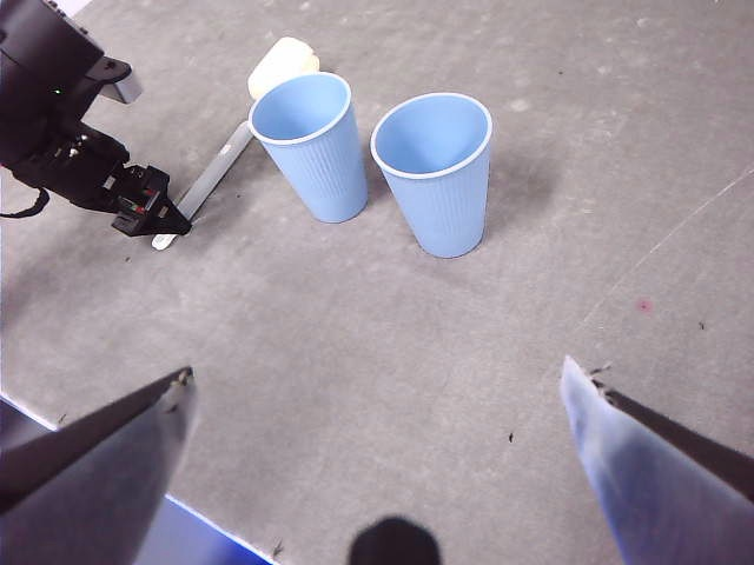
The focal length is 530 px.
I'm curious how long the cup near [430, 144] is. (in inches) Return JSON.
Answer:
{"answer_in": 4.5}
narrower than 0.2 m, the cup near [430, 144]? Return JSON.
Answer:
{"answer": true}
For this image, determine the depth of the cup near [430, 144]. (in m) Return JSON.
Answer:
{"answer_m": 0.405}
